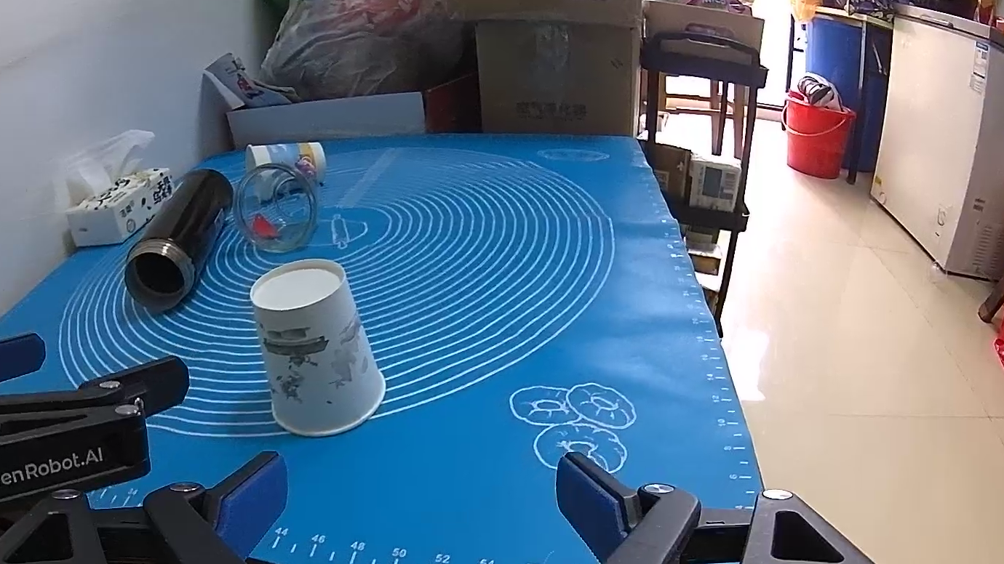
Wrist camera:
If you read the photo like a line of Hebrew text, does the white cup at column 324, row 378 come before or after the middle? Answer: After.
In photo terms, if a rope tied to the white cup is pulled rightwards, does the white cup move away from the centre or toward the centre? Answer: Toward the centre.
